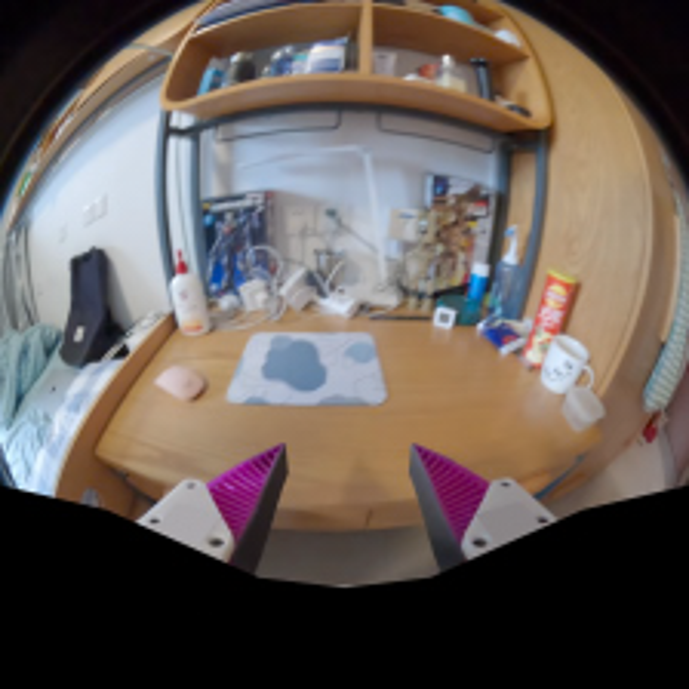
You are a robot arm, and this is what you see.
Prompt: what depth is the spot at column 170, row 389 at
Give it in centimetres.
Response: 39.0cm

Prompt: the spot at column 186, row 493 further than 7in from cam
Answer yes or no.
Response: no

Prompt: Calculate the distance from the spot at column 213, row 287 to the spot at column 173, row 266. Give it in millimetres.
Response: 164mm

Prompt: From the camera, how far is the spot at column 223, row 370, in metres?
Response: 0.450m

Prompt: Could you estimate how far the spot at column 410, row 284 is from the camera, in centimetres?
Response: 74.0cm

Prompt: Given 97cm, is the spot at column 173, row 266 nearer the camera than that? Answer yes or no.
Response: yes

